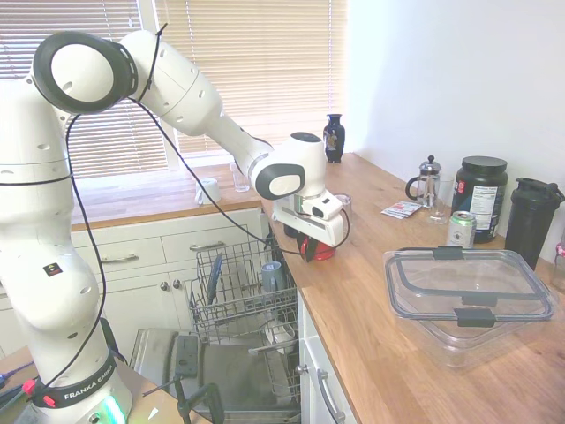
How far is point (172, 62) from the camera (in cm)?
54.8
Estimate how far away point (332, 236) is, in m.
0.80
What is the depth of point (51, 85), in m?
0.44
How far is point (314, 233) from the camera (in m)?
0.85
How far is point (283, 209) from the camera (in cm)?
89.5
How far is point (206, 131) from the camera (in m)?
0.64
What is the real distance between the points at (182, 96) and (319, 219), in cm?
39.8
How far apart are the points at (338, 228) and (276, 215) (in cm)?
19.0
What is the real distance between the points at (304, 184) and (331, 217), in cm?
10.5
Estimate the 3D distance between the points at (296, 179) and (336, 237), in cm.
17.5
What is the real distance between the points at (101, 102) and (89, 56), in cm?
5.7
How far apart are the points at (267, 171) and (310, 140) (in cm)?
11.3
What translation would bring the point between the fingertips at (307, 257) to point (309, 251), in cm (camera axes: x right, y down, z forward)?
0.2, -2.1, -3.5
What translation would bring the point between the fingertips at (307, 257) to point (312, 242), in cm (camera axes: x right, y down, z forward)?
1.0, -4.5, -5.3
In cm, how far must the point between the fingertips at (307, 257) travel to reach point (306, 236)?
8.2
